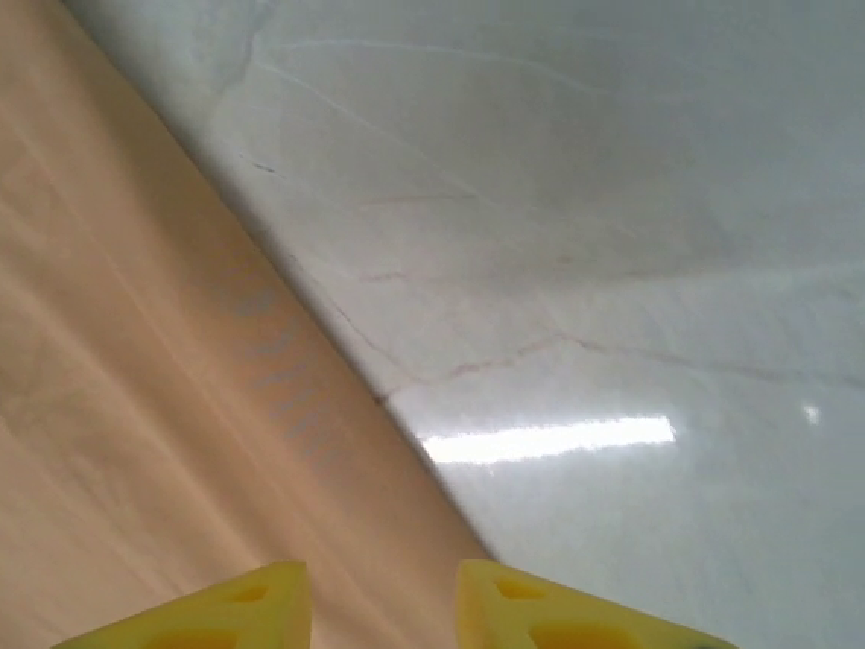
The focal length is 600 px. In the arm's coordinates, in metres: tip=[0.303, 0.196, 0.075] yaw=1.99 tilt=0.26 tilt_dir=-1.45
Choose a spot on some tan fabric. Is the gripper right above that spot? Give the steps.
Tan fabric: at (129, 426)
Going straight down, the gripper lands at: (439, 418)
Gap right in the image ≈ -0.090 m
Gap up in the image ≈ -0.013 m
Image right, in the arm's axes = (cos(yaw), sin(yaw)) = (cos(1.99), sin(1.99)) = (-0.407, 0.913)
Image up, in the arm's axes = (-sin(yaw), cos(yaw)) = (-0.913, -0.407)
Move = gap right × image right + gap up × image up = -0.090 × (-0.407, 0.913) + (-0.013) × (-0.913, -0.407) = (0.048, -0.077) m
Goal = tip + move = (0.303, 0.196) + (0.048, -0.077) = (0.351, 0.119) m
Distance to move = √(0.048² + (-0.077)²) = 0.091 m
Lined up (within 0.02 m)? 0.091 ≥ 0.02, so no
